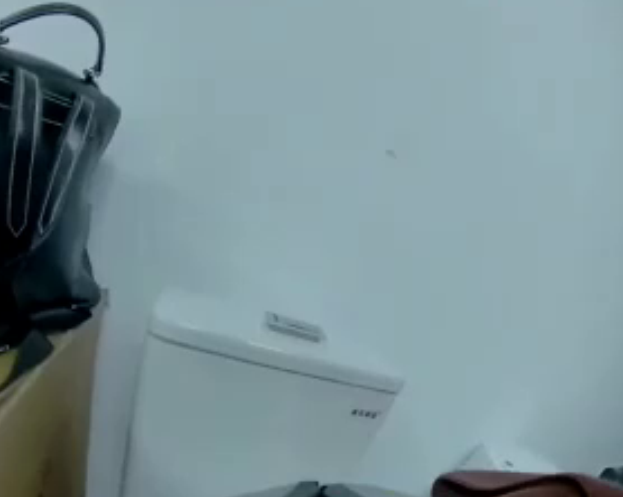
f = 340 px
**More than 0.16 meters between the camera and pixel (x=175, y=383)?**
yes

**Which sits further from the lens, pixel (x=149, y=200) or the cloth at pixel (x=534, y=493)?**
pixel (x=149, y=200)

**Please report the distance between the lens and pixel (x=509, y=363). (in meters) A rough figure will do. Digits only.**
0.77

**Farther one, pixel (x=337, y=209) or pixel (x=283, y=410)?**
pixel (x=337, y=209)

